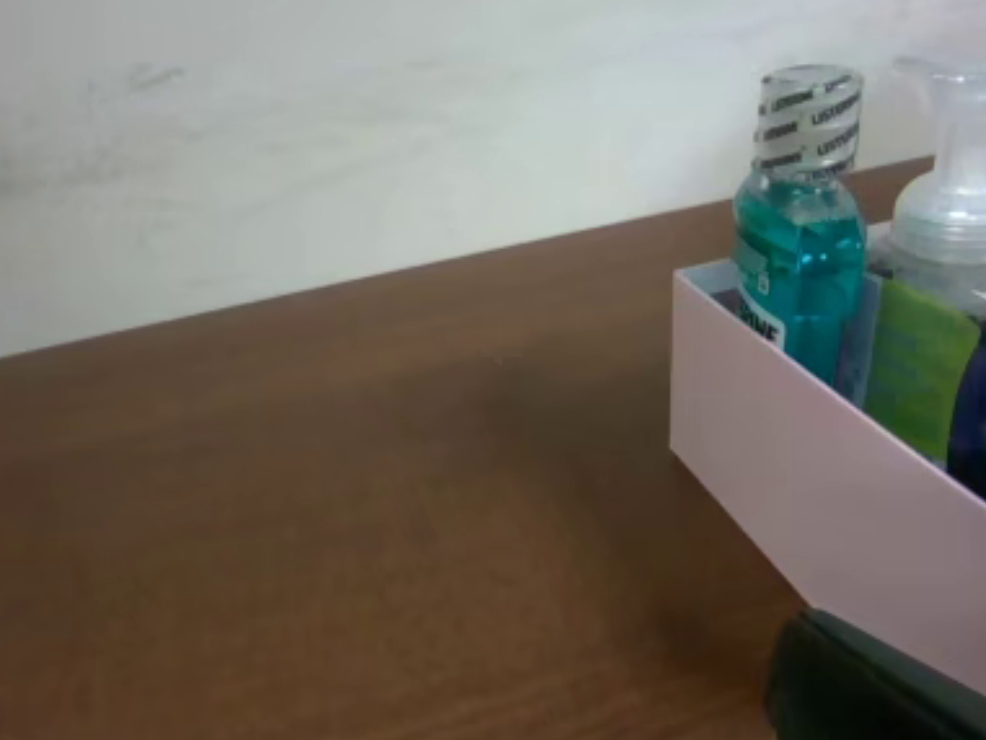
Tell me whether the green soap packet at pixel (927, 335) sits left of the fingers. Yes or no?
no

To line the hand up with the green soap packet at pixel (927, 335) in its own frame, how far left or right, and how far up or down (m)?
It's 0.199 metres to the right and 0.052 metres down.

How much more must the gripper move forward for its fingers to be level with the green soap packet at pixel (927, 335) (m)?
Still 0.206 metres.

